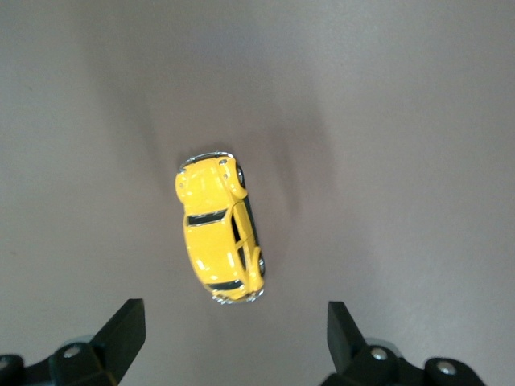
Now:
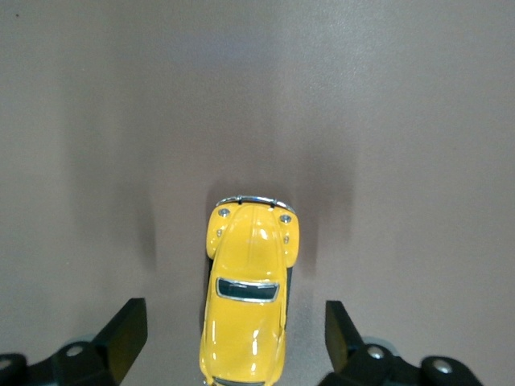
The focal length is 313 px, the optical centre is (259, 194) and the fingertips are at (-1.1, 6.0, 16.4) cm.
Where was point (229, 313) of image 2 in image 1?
[198, 235]
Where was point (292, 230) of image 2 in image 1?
[229, 168]
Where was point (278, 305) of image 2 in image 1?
[231, 222]
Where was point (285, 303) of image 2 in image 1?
[242, 222]
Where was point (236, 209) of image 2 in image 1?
[190, 166]
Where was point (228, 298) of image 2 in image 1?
[195, 226]
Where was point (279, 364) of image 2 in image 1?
[249, 266]
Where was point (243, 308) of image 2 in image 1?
[206, 229]
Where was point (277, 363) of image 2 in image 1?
[246, 265]
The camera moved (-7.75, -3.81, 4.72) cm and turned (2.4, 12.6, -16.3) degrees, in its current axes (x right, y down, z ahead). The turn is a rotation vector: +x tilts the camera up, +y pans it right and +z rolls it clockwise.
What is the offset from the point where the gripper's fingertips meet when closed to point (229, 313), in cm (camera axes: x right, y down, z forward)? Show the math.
In image 1: (198, 235)
Lens distortion: small
Without the rotation = (198, 235) rotated by (-2.4, -12.6, 16.3) degrees = (110, 221)
Disparity in x = 110 - 229 = -119 px
Pixels from centre = 110 - 259 = -149 px
Depth = (focal length × move right - pixels from centre × move ahead) / disparity = (313 × (-7.75) - (-149) × 4.72) / (-119) = (-2425.75 - (-703.28)) / (-119) = -1722.47 / (-119) = 14.5 cm
Right of the camera = (x - centre x) × depth / focal length = (229 - 259) × 14.5 / 313 = -1.4 cm
Down from the camera = (y - centre y) × depth / focal length = (313 - 194) × 14.5 / 313 = 5.5 cm
Offset = (right, down, depth) - fingertips = (-1.4, 5.5, 14.5) - (-1.1, 6.0, 16.4) = (-0.3, -0.5, -1.9) cm
Would closing now pinch that exact spot? yes
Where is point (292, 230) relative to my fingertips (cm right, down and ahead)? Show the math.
In image 1: (229, 168)
Lens distortion: small
Without the rotation = (229, 168) rotated by (-2.4, -12.6, 16.3) degrees = (165, 162)
Disparity in x = 165 - 292 = -127 px
Pixels from centre = 165 - 259 = -94 px
Depth = (focal length × move right - pixels from centre × move ahead) / disparity = (313 × (-7.75) - (-94) × 4.72) / (-127) = (-2425.75 - (-443.68)) / (-127) = -1982.07 / (-127) = 15.6 cm
Right of the camera = (x - centre x) × depth / focal length = (292 - 259) × 15.6 / 313 = 1.6 cm
Down from the camera = (y - centre y) × depth / focal length = (230 - 194) × 15.6 / 313 = 1.8 cm
Offset = (right, down, depth) - fingertips = (1.6, 1.8, 15.6) - (-1.1, 6.0, 16.4) = (2.7, -4.2, -0.8) cm
Would closing now pinch that exact spot? no
